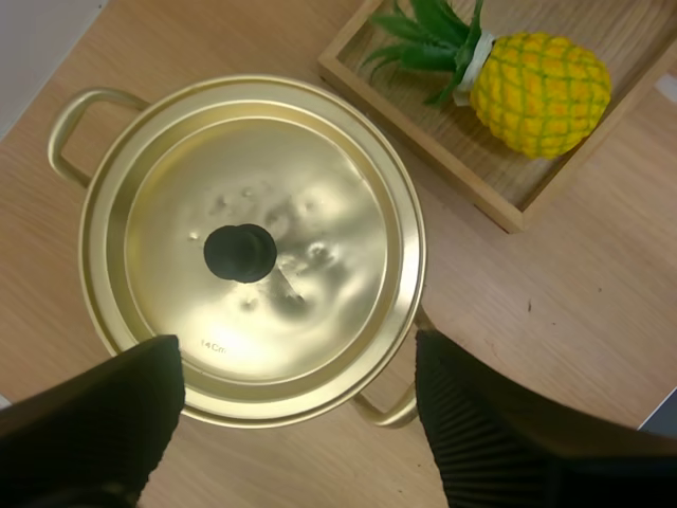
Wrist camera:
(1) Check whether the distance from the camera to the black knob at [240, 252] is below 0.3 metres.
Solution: Yes.
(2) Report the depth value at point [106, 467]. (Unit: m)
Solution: Roughly 0.08 metres.
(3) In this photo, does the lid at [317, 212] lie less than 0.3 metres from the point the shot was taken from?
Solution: Yes.
